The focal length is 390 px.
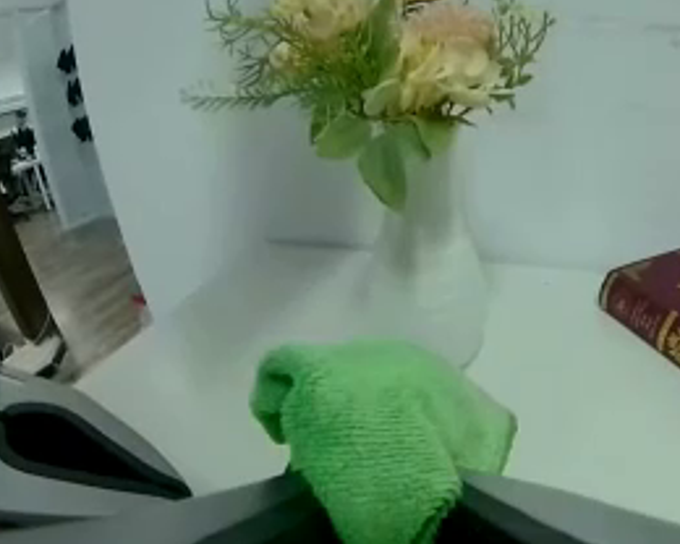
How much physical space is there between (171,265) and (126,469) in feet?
2.285

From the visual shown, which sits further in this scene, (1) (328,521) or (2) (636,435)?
(2) (636,435)

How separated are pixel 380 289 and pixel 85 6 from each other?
0.799 m

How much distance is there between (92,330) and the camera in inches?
81.07

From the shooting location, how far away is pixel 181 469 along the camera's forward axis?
27.3 centimetres

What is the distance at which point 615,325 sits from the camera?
1.080ft

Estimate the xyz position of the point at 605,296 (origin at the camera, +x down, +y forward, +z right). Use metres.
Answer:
(0.025, 0.345, 0.268)

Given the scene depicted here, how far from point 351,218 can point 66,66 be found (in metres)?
4.920

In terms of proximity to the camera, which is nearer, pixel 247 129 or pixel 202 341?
pixel 202 341

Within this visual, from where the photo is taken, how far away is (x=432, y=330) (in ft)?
0.926

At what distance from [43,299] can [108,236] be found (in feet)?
6.797

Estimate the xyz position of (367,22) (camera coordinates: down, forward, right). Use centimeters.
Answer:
(-13.4, 19.2, 1.2)

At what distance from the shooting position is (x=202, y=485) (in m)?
0.259

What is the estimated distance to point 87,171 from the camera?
4.290 m

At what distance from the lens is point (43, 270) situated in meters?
3.113

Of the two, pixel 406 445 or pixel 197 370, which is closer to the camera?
pixel 406 445

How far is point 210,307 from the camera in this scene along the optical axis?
48.8cm

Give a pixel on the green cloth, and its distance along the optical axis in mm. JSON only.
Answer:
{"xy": [375, 432], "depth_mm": 79}
